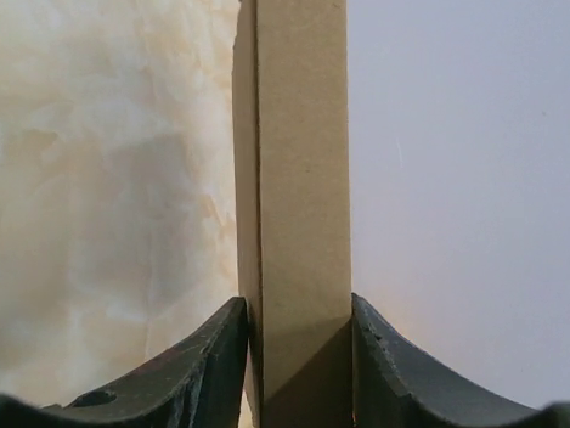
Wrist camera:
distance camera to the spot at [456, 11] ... 0.351 metres
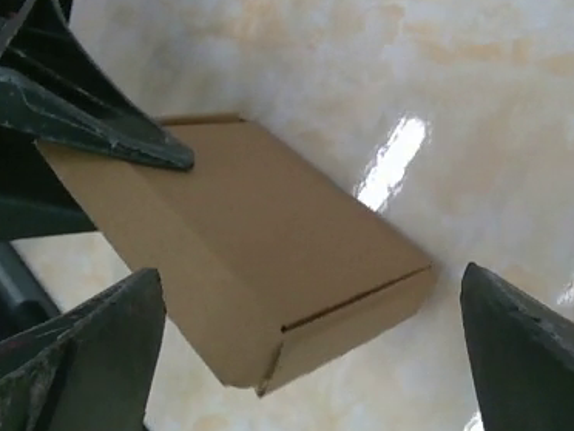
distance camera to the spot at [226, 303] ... 0.189 metres
